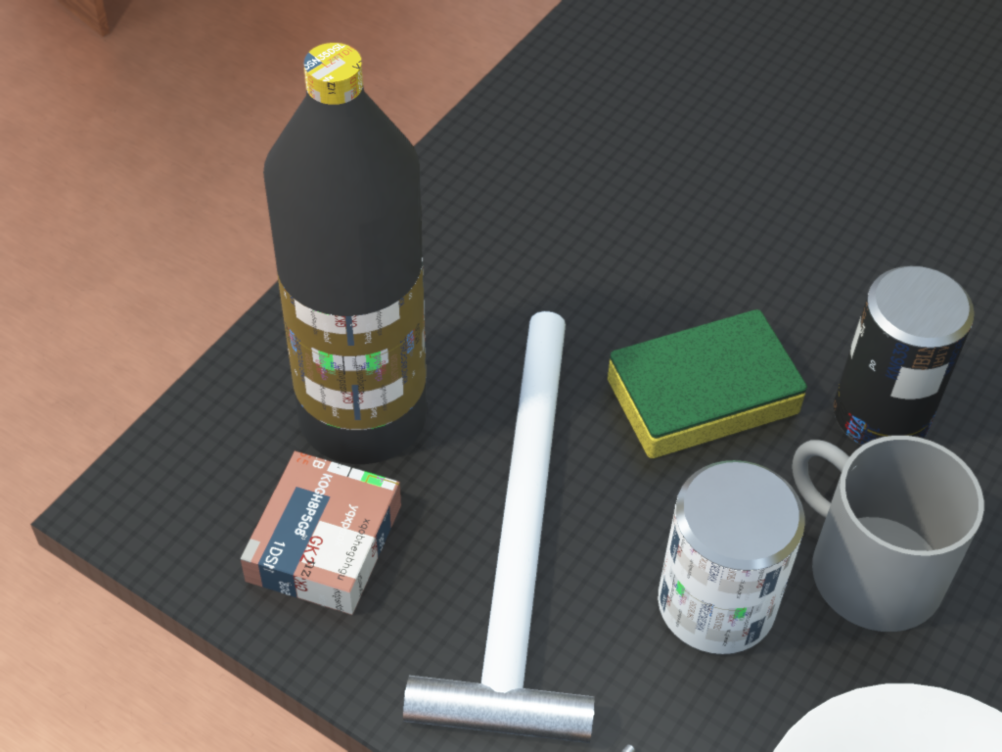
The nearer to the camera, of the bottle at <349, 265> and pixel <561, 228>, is the bottle at <349, 265>.
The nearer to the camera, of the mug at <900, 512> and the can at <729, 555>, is the can.
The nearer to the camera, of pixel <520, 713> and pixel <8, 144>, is pixel <520, 713>.
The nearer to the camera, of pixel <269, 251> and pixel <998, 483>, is pixel <998, 483>.
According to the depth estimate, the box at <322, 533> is 97.3 cm from the camera.
